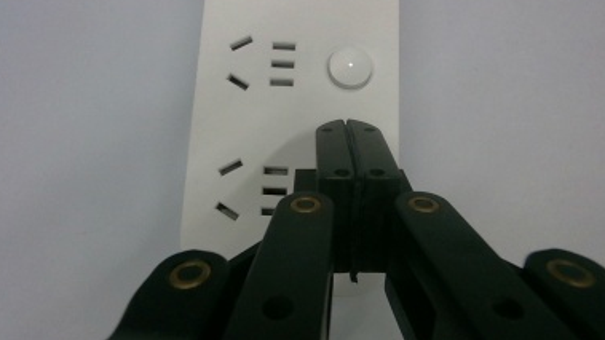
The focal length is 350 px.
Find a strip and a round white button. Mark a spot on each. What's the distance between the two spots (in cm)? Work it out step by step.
Strip: pixel (246, 110), depth ≈ 11.7 cm
Round white button: pixel (350, 66), depth ≈ 11.9 cm
Difference in the image plane ≈ 3.8 cm
Depth difference = 11.9 - 11.7 = 0.2 cm
Total distance = √(difference in the image plane² + depth difference²) = √(3.8² + 0.2²) = 3.8 cm
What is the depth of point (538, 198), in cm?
14.3
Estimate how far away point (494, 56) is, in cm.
15.3
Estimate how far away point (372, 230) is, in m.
0.083
